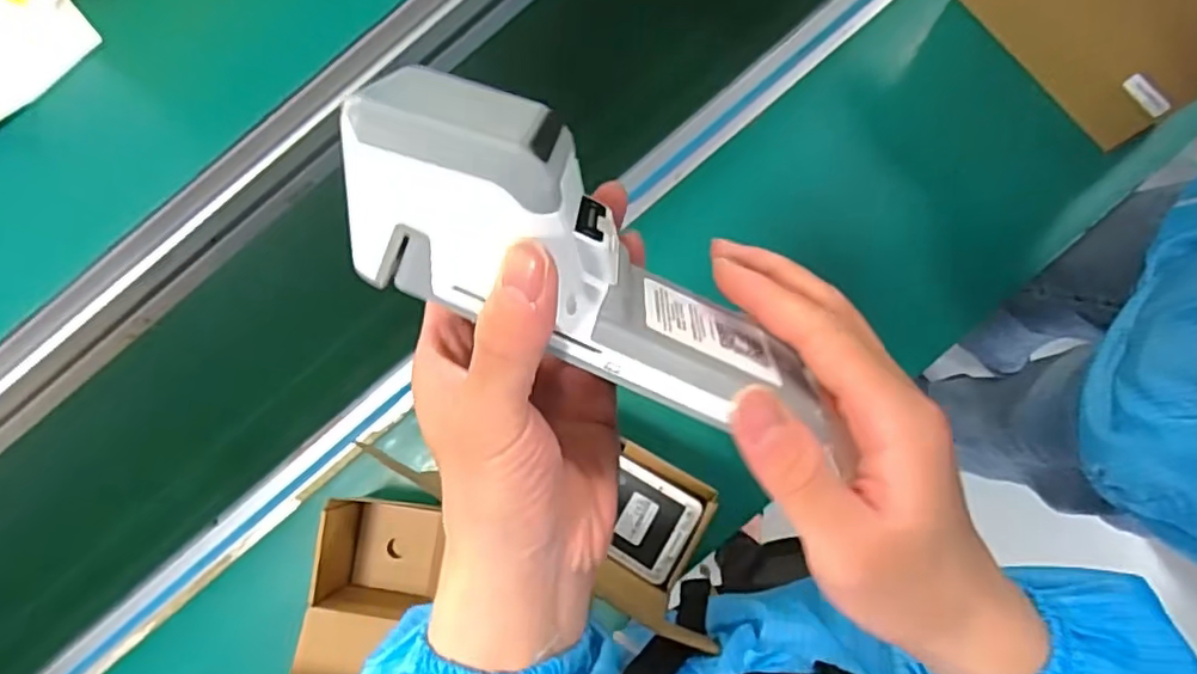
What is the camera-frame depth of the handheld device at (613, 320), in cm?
25.0
